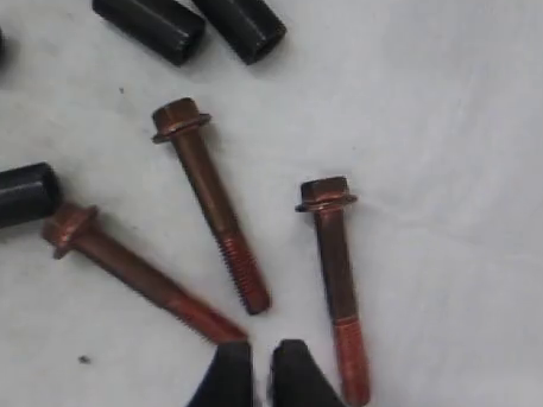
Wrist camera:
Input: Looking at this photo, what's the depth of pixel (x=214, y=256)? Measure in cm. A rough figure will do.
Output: 19 cm
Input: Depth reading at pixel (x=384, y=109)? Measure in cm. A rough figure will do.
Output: 20 cm
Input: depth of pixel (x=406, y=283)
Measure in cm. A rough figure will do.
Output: 20 cm
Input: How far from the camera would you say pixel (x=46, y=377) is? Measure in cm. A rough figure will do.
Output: 19 cm
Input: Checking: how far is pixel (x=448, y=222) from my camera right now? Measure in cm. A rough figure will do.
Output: 20 cm
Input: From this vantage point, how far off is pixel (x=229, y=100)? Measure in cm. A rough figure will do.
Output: 20 cm
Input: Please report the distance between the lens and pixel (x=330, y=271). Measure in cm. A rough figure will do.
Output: 19 cm
